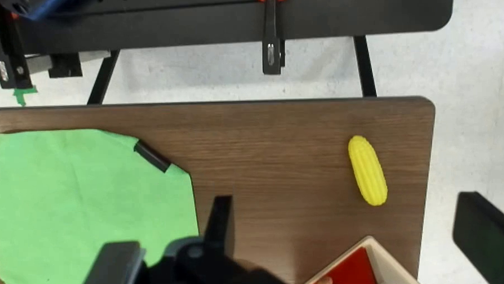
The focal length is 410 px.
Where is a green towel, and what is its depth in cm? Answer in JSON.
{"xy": [70, 194], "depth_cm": 53.3}
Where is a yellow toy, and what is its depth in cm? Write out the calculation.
Position in the image: (362, 153)
Opposite edges: (356, 135), (378, 205)
Size in the image = √((378 - 356)² + (205 - 135)²) = 73 px
Real size ≈ 9.3 cm
Depth = focal length × real size / size in the image = 410 × 9.3 / 73 = 52.2 cm
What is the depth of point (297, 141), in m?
0.507
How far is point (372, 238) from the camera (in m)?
0.538
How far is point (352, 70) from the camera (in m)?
1.152
